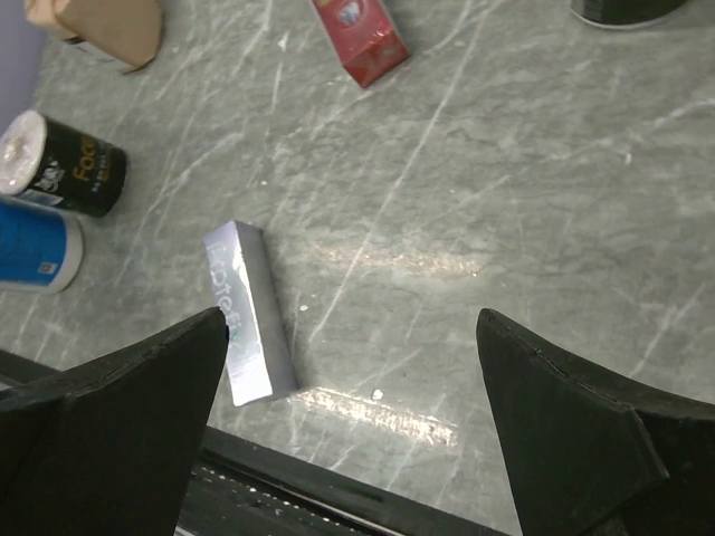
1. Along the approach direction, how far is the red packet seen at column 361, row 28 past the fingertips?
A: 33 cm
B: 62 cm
A
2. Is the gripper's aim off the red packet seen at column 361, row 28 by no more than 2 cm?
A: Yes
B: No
B
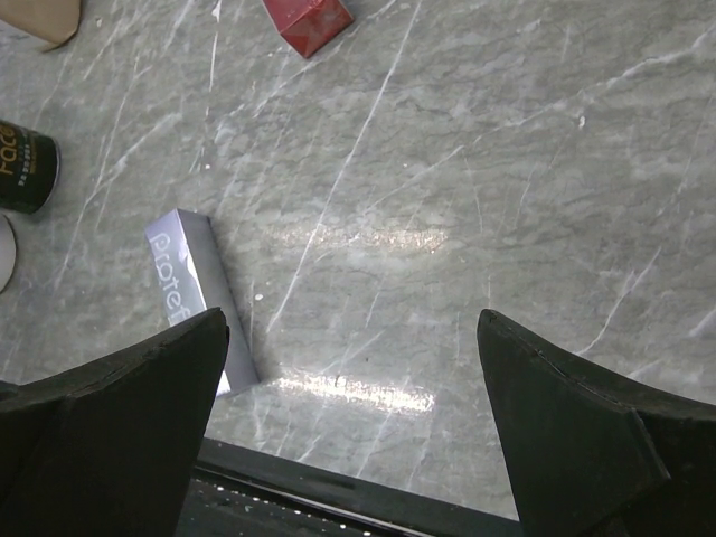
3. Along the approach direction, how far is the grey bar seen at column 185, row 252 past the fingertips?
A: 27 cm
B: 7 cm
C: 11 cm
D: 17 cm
D
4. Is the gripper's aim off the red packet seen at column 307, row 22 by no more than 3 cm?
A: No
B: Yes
A
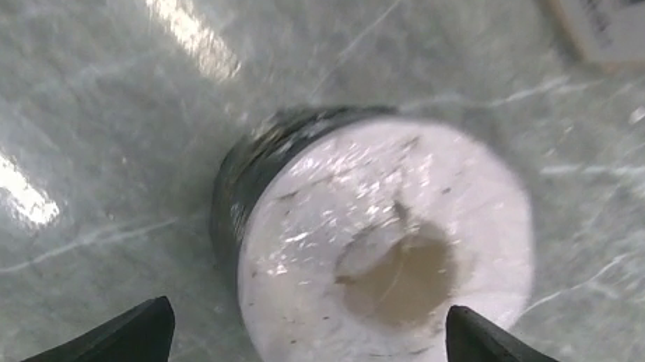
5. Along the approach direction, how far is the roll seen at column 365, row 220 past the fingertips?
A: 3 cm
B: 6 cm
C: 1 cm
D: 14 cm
A
